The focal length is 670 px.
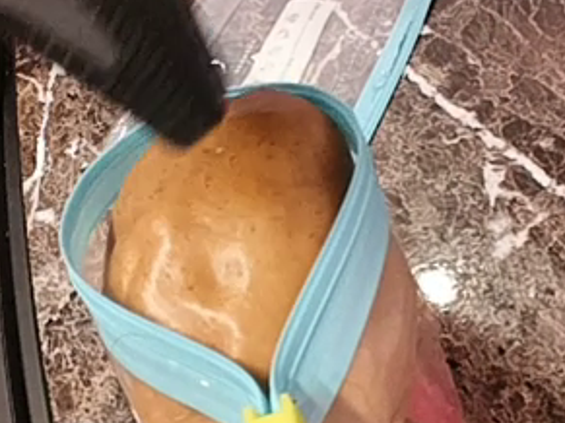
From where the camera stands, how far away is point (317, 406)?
10.6 centimetres

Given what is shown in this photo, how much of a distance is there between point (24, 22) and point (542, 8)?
0.276 metres

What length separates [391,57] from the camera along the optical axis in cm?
30.4

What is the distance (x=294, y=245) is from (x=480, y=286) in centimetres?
13.9

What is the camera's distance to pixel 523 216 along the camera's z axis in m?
0.243

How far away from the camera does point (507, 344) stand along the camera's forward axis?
219 mm

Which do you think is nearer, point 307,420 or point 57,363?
point 307,420

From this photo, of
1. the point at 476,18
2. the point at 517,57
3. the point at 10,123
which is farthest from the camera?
the point at 10,123

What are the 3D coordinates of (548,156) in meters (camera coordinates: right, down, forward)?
(0.107, -0.023, 0.255)

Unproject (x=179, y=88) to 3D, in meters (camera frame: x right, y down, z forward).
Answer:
(-0.013, -0.015, 0.082)

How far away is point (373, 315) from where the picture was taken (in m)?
0.114

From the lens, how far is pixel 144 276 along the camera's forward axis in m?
0.119

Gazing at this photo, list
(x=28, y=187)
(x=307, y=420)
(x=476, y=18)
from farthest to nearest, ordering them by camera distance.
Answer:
(x=28, y=187)
(x=476, y=18)
(x=307, y=420)

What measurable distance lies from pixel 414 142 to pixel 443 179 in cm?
2.3

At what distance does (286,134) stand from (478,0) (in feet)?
0.746

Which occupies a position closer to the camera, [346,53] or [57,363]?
[57,363]

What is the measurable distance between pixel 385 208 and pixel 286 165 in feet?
0.067

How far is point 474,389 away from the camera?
214 mm

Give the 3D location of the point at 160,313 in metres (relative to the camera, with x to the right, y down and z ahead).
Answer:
(-0.022, 0.018, 0.115)

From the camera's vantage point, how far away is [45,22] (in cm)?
8.8

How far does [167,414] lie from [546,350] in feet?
0.489

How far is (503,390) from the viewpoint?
210 millimetres

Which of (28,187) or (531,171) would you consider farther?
(28,187)
